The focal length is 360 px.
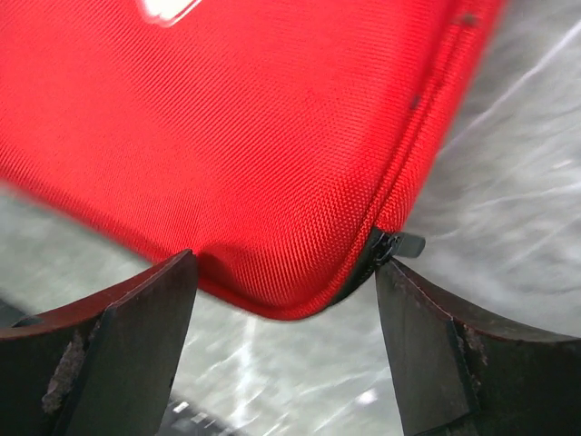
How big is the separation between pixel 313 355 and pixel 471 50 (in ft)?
0.64

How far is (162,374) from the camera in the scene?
4.44 inches

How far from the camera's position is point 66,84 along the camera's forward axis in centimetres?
18.0

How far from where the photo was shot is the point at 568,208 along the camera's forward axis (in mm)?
195

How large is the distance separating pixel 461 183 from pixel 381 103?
0.301 ft

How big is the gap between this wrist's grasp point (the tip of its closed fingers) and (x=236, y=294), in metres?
0.03

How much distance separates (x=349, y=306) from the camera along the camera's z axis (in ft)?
0.75

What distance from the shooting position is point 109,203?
6.88 inches

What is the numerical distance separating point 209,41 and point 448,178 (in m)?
0.15

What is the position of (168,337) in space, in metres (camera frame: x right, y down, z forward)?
(-0.043, 0.040, 0.117)

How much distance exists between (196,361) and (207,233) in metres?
0.14

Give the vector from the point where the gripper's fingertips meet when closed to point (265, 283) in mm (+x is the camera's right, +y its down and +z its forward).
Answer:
(-9, 11, 5)

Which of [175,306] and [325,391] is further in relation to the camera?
[325,391]

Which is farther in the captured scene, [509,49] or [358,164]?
[509,49]

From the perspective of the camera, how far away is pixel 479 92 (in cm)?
20.0

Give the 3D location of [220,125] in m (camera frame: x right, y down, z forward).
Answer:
(-0.035, -0.041, 0.160)

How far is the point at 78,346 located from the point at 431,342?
0.253ft

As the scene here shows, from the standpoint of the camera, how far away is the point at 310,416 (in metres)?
0.24

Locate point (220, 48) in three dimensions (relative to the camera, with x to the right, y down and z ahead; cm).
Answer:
(-3.5, -7.6, 16.1)

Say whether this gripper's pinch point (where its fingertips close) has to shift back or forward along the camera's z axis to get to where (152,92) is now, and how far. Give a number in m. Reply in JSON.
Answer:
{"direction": "forward", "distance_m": 0.019}

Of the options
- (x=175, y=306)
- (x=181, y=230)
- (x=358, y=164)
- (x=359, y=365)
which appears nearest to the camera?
(x=175, y=306)

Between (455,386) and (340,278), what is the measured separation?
7.5 centimetres

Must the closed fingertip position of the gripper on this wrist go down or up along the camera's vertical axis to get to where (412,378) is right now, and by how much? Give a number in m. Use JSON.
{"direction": "down", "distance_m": 0.027}

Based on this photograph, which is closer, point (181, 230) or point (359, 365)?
point (181, 230)

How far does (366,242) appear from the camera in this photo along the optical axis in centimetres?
14.2

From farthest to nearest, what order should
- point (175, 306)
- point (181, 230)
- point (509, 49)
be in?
point (509, 49) → point (181, 230) → point (175, 306)

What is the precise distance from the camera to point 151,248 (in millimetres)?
170
